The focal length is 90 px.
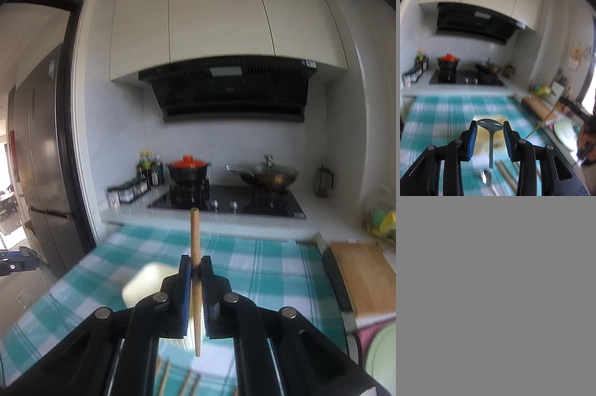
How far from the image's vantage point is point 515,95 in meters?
0.91

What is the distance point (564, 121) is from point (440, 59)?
1.26 metres

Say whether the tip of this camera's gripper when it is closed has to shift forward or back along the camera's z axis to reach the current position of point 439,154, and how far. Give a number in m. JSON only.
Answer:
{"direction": "back", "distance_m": 0.072}

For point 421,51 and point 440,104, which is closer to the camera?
point 440,104

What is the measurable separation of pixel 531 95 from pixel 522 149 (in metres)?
0.94

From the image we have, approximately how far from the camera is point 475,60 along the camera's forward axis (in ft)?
3.68

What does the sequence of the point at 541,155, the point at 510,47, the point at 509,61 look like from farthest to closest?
1. the point at 509,61
2. the point at 510,47
3. the point at 541,155

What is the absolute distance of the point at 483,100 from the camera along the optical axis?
72.9 cm

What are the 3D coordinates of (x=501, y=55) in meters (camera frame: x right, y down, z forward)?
(0.064, -0.601, 1.242)

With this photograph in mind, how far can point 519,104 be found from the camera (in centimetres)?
83.7

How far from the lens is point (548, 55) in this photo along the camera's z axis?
943mm

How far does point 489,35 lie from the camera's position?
0.91m

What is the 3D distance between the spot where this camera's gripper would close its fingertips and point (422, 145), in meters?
0.38

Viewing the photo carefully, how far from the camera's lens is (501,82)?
3.436 feet

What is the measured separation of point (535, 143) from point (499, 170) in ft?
0.93

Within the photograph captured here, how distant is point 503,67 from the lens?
4.458 feet

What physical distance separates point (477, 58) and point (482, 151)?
3.602ft

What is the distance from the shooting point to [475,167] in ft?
0.96

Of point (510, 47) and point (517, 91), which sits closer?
point (517, 91)

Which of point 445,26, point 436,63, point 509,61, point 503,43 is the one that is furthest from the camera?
point 509,61

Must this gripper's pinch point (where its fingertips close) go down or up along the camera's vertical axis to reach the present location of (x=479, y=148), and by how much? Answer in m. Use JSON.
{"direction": "down", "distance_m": 0.153}

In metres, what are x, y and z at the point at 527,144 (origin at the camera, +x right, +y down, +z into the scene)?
(0.026, 0.040, 0.070)

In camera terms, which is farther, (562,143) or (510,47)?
(510,47)

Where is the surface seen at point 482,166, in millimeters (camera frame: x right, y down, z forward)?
(-55, 281, 304)

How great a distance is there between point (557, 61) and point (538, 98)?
1.666 ft

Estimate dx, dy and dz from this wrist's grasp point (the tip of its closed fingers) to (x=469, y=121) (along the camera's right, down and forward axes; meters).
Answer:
(-0.151, 0.096, 0.371)

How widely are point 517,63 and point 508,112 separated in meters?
0.79
